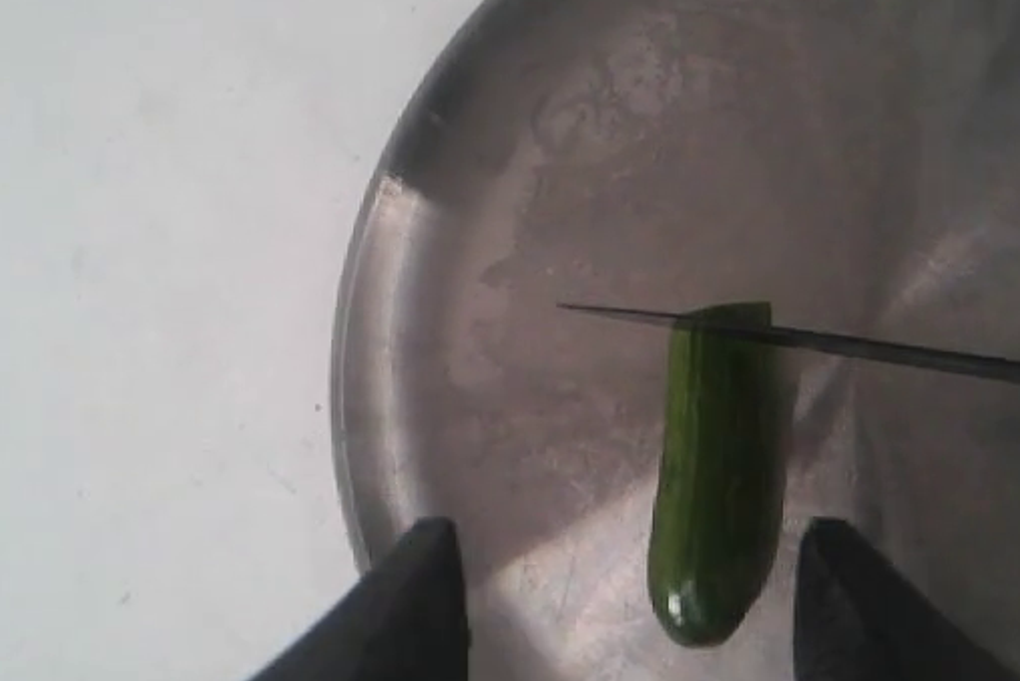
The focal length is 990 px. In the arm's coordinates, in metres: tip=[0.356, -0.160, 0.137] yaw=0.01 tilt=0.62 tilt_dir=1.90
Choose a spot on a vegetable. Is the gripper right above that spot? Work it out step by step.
Vegetable: pixel (715, 517)
Going straight down, the gripper lands at: (718, 577)
Gap right in the image ≈ 0.000 m
Gap up in the image ≈ 0.012 m
Image right, in the arm's axes = (cos(yaw), sin(yaw)) = (cos(0.01), sin(0.01)) = (1.000, 0.010)
Image up, in the arm's axes = (-sin(yaw), cos(yaw)) = (-0.010, 1.000)
Move = gap right × image right + gap up × image up = 0.000 × (1.000, 0.010) + 0.012 × (-0.010, 1.000) = (0.000, 0.012) m
New position = tip + move = (0.356, -0.160) + (0.000, 0.012) = (0.356, -0.148) m
Distance to move = √(0.000² + 0.012²) = 0.012 m
Lined up (within 0.02 m)? 0.012 < 0.02, so yes
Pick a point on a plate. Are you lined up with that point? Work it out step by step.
Plate: pixel (938, 119)
Going straight down, the gripper lands at: (718, 577)
Gap right in the image ≈ 0.053 m
Gap up in the image ≈ 0.109 m
Image right, in the arm's axes = (cos(yaw), sin(yaw)) = (cos(0.01), sin(0.01)) = (1.000, 0.010)
Image up, in the arm's axes = (-sin(yaw), cos(yaw)) = (-0.010, 1.000)
Move = gap right × image right + gap up × image up = 0.053 × (1.000, 0.010) + 0.109 × (-0.010, 1.000) = (0.052, 0.110) m
New position = tip + move = (0.356, -0.160) + (0.052, 0.110) = (0.408, -0.050) m
Distance to move = √(0.052² + 0.110²) = 0.122 m
Lined up (within 0.02 m)? 0.122 ≥ 0.02, so no
